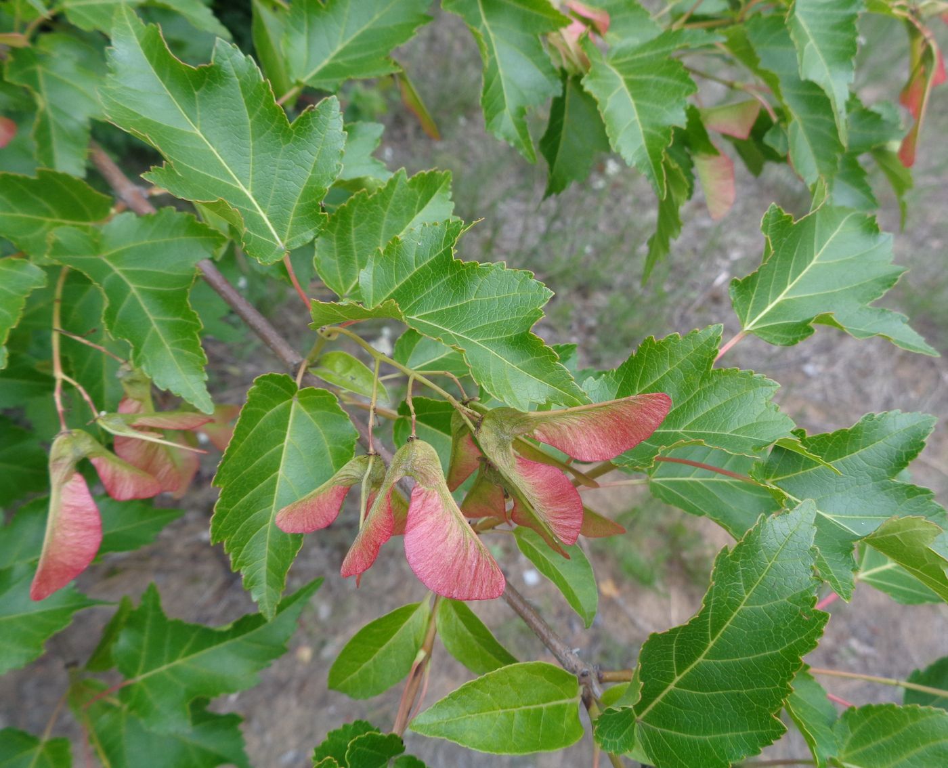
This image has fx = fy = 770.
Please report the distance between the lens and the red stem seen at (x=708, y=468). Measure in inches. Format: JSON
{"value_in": 5.3}
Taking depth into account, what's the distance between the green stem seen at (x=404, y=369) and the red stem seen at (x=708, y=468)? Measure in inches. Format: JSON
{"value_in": 2.2}
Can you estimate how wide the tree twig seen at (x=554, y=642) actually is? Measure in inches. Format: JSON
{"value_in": 0.1}
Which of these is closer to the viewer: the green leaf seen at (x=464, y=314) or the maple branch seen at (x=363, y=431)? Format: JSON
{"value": "green leaf"}
